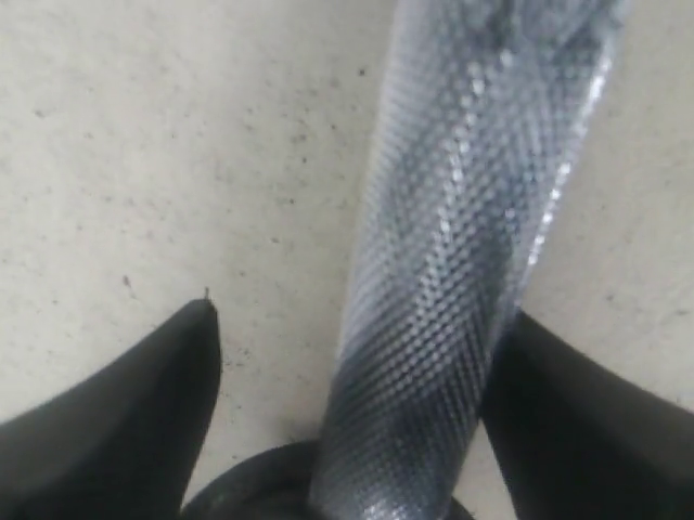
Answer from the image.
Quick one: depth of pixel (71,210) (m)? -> ~0.129 metres
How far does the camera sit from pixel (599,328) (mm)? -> ~128 millimetres
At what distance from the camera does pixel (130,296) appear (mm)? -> ~137 millimetres
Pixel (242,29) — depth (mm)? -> ~109 millimetres
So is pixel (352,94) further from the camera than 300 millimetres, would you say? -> no
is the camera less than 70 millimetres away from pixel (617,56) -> no
